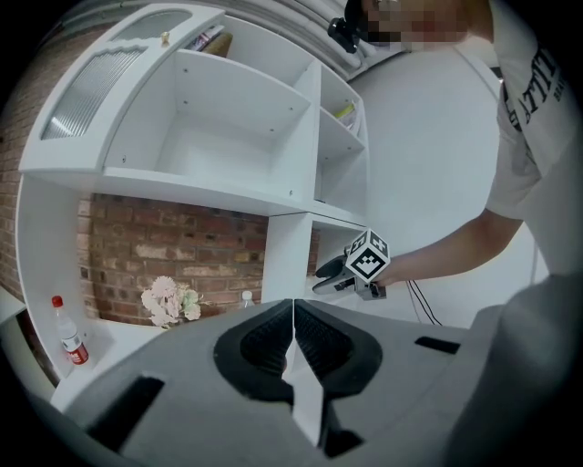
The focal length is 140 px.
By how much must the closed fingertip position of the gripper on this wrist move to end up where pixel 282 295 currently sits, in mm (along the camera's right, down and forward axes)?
(-33, 125, 265)

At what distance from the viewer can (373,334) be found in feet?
0.178

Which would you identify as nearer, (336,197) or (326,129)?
(326,129)

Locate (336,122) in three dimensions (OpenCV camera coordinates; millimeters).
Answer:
(146, -359, 364)

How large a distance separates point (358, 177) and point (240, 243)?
540mm

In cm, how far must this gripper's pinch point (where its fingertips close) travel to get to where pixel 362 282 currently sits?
24.3

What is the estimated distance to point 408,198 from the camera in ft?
1.930

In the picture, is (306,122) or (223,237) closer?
(306,122)

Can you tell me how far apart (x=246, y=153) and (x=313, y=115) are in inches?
10.47

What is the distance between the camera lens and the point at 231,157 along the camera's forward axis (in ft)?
1.379

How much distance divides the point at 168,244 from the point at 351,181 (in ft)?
2.395

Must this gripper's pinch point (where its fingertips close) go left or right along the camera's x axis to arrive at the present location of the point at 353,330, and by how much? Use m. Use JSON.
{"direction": "right", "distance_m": 0.025}

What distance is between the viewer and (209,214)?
1.514ft

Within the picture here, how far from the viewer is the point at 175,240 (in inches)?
15.69

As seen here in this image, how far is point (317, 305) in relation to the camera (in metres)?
0.097

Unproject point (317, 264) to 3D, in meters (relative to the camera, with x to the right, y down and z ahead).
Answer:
(0.125, 0.154, 0.645)

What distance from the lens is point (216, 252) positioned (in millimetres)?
481

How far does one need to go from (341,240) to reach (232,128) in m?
0.604

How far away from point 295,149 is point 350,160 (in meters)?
0.297

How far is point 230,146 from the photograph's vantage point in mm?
414

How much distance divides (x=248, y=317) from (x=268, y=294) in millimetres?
412

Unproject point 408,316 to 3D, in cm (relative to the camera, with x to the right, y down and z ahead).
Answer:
(59.7, 42.8, 50.9)

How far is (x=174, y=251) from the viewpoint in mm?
398

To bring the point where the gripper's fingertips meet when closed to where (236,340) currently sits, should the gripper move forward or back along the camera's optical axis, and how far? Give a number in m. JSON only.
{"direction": "back", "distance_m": 0.057}

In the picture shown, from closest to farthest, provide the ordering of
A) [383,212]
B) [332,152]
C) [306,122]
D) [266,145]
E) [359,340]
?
[359,340], [306,122], [266,145], [332,152], [383,212]

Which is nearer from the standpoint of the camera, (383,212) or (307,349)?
(307,349)

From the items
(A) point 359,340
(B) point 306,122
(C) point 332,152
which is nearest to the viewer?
(A) point 359,340
